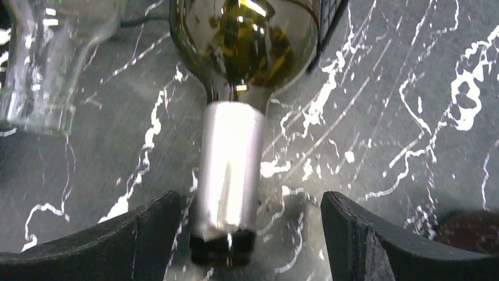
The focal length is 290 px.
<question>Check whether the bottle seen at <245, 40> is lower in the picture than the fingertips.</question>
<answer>No.</answer>
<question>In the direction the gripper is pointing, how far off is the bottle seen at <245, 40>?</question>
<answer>In the pointing direction, the distance still to close between the jaws and the bottle seen at <245, 40> is 40 mm.</answer>
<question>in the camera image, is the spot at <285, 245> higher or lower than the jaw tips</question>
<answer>The spot at <285, 245> is lower in the camera image.</answer>
